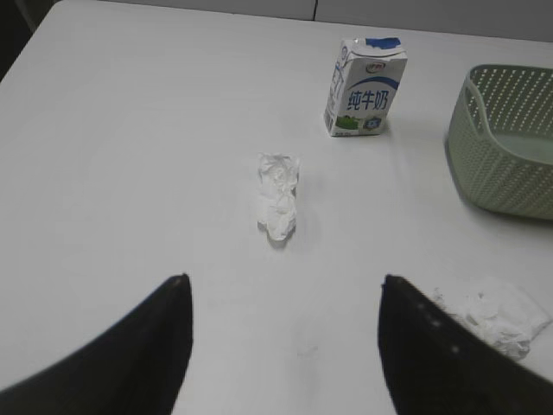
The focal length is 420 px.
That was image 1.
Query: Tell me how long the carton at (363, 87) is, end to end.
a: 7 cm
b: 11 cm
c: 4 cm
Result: b: 11 cm
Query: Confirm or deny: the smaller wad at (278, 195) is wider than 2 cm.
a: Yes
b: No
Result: a: Yes
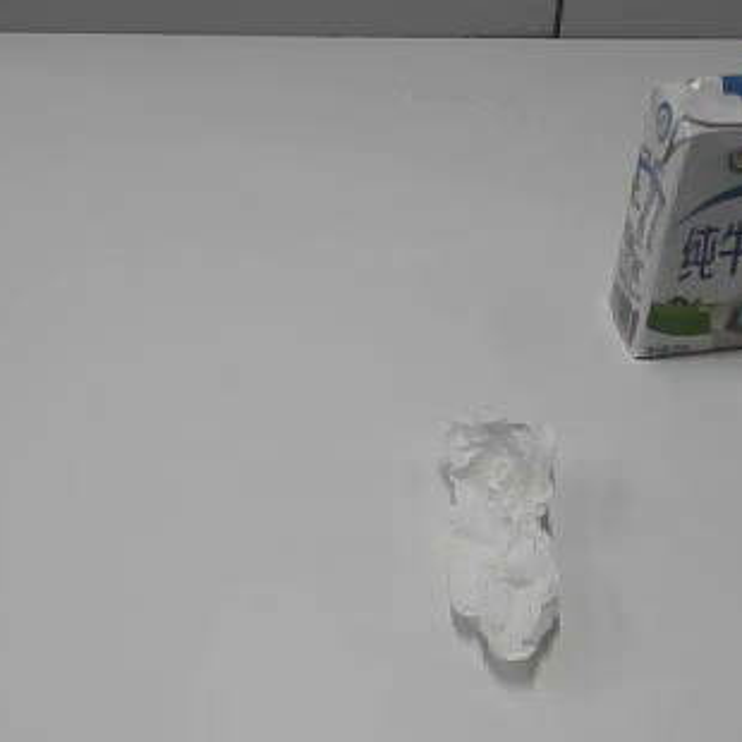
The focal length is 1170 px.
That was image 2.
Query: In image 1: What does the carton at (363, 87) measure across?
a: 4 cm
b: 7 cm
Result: b: 7 cm
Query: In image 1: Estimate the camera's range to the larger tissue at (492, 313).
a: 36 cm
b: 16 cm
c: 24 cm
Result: a: 36 cm
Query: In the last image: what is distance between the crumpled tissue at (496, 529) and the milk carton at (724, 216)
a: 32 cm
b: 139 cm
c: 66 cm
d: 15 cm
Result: d: 15 cm
